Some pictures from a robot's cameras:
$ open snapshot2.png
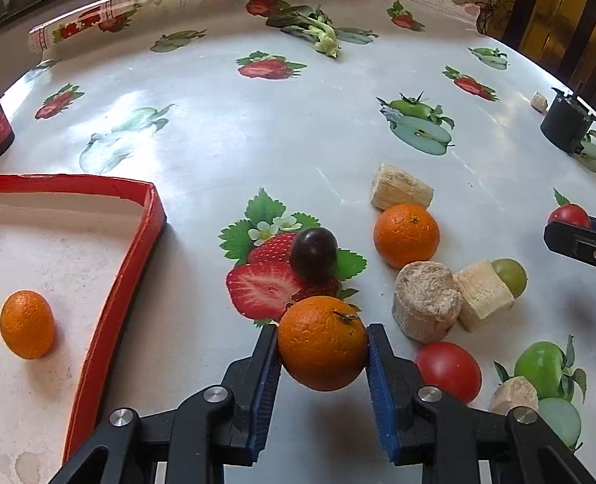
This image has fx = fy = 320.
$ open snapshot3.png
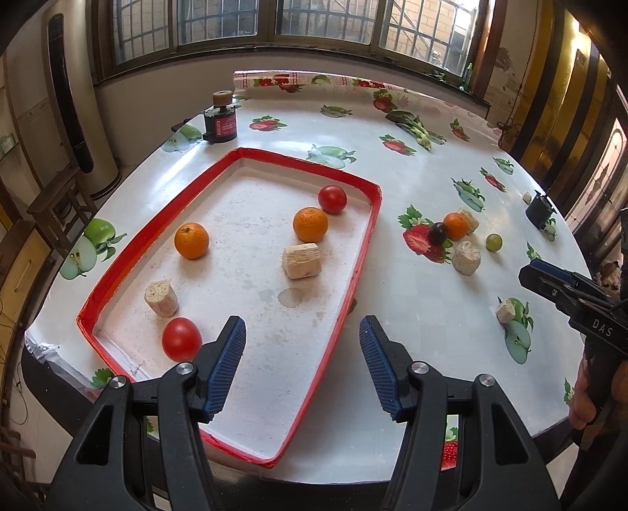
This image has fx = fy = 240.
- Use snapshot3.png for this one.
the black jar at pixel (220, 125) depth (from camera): 35.4 cm.
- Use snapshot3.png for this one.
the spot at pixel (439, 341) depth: 19.2 cm.
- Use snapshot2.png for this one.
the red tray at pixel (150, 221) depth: 15.3 cm.
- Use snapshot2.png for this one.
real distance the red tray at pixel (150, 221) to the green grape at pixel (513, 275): 19.7 cm.
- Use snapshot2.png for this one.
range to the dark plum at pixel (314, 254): 15.4 cm.
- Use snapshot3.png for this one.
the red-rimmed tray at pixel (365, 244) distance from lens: 22.0 cm.
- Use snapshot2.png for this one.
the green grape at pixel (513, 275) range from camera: 15.0 cm.
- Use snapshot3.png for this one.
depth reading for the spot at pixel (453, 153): 46.5 cm.
